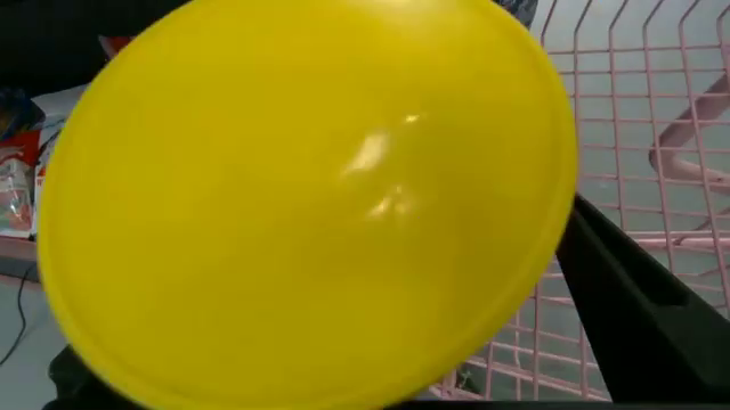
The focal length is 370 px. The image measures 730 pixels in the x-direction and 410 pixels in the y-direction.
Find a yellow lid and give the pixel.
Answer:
(309,194)

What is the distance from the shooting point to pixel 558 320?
2.611 feet

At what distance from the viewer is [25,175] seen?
57.3 centimetres

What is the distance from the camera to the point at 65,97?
592 mm
